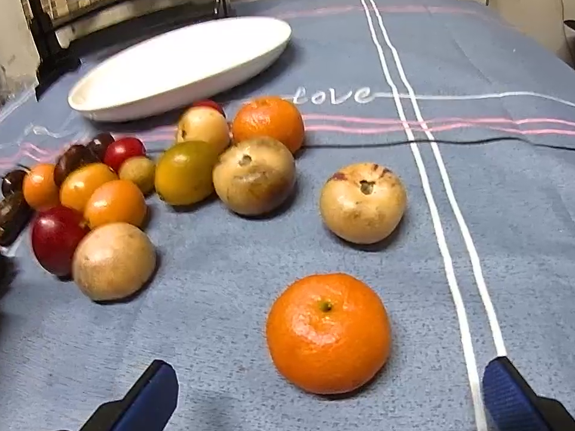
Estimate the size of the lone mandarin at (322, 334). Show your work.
True span: about 4.3 cm
Edges: (265, 334), (391, 334)
Apparent span = 391 - 265 = 126 px
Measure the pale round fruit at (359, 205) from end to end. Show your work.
True span: about 4.0 cm
Edges: (339, 237), (386, 167)
Apparent span = sqrt((386 - 339)^2 + (237 - 167)^2) = 84 px
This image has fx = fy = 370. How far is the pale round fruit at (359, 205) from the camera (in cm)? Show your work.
Depth = focal length * true span / apparent span = 370 * 4.0 / 84 = 17.6 cm
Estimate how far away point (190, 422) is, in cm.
12.3
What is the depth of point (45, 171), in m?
0.205
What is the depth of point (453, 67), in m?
0.298
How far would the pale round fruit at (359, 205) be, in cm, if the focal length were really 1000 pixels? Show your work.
Depth = focal length * true span / apparent span = 1000 * 4.0 / 84 = 47.6 cm
